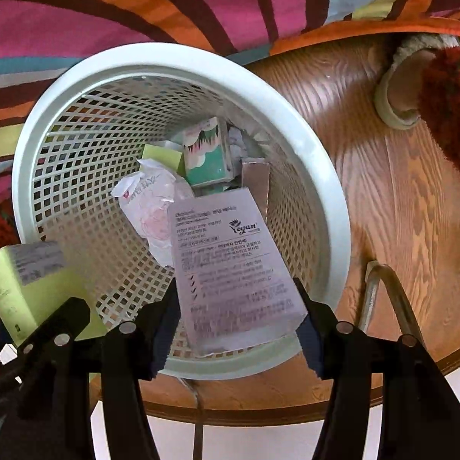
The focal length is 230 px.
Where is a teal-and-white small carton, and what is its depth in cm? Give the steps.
Position in the image: (206, 153)
Endpoints: (183, 155), (229, 148)
Span in the image = √((229 - 183)² + (155 - 148)²) = 47 px
Actual span ≈ 5.2 cm
Depth = focal length × actual span / span in the image = 230 × 5.2 / 47 = 25.4 cm
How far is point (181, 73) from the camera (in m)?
0.088
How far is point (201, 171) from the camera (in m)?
0.245
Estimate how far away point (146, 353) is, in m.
0.065
